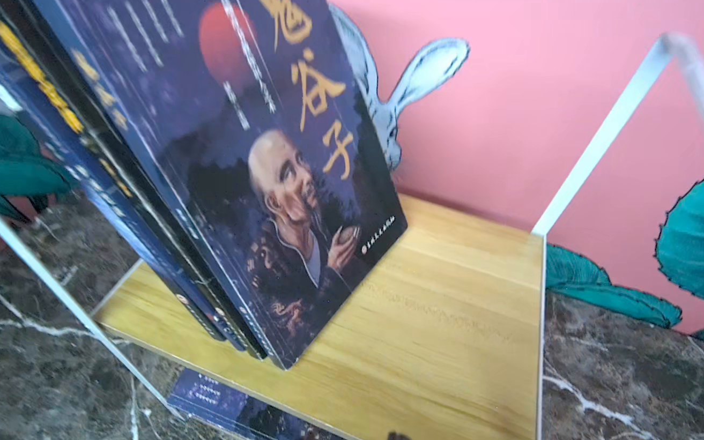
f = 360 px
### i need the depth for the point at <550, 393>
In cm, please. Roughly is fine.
Estimated at 43 cm.

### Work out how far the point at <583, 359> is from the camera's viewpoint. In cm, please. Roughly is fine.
Estimated at 46 cm.

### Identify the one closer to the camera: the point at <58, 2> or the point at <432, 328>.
The point at <58, 2>, it seems.

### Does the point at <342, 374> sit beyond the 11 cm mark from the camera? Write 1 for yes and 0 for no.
1

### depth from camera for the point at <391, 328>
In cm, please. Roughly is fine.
25 cm, roughly.

